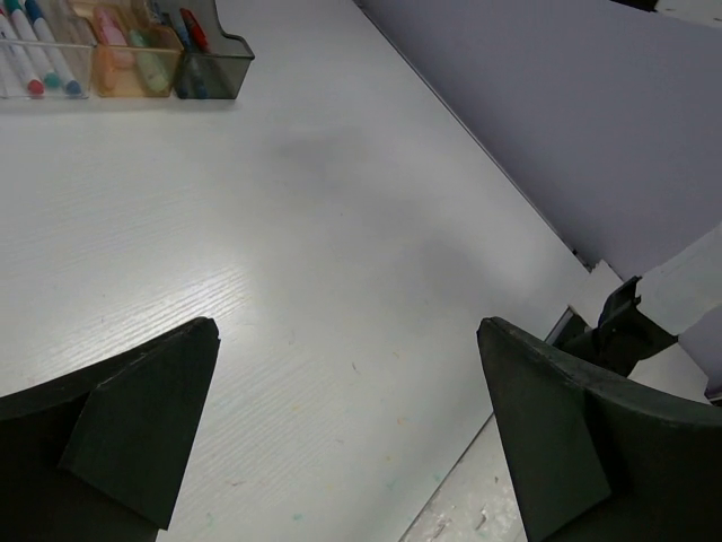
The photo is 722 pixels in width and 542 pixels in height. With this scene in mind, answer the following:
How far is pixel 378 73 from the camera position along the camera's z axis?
73.0cm

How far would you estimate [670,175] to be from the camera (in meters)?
0.682

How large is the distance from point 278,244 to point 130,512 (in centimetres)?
37.3

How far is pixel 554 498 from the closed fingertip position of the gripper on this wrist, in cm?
7.9

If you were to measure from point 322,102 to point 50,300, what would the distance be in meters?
0.426

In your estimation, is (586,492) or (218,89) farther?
(218,89)

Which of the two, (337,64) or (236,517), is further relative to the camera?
(337,64)

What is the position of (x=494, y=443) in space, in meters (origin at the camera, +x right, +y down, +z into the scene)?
(0.139, 0.177, 0.469)

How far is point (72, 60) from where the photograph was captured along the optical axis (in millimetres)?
406

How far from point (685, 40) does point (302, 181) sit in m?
0.571

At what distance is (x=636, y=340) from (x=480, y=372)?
17.4cm

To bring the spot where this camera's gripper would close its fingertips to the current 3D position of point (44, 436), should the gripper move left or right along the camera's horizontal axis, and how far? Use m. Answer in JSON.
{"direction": "left", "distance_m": 0.046}

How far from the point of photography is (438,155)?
0.700 meters

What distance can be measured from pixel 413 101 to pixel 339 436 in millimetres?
574

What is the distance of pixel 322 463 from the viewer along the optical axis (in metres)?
0.369

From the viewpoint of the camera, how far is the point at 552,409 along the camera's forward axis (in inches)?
3.71

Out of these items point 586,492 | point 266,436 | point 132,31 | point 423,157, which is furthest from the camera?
point 423,157

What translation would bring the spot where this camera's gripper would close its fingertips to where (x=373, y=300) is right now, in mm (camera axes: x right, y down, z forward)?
(17, 9, 336)

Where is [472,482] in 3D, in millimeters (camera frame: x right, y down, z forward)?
(106, 201, 431)

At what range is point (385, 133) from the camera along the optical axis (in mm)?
655

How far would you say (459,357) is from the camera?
508 mm

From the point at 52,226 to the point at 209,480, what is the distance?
23.6cm

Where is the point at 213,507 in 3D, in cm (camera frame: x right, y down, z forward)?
(-10.8, 16.5, 31.4)

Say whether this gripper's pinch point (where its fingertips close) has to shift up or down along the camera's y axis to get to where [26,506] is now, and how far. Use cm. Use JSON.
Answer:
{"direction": "down", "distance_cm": 2.0}

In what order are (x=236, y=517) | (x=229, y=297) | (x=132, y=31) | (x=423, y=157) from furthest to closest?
(x=423, y=157), (x=132, y=31), (x=229, y=297), (x=236, y=517)

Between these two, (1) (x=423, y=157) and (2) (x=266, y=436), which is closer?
(2) (x=266, y=436)

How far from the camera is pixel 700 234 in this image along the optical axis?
0.688 metres
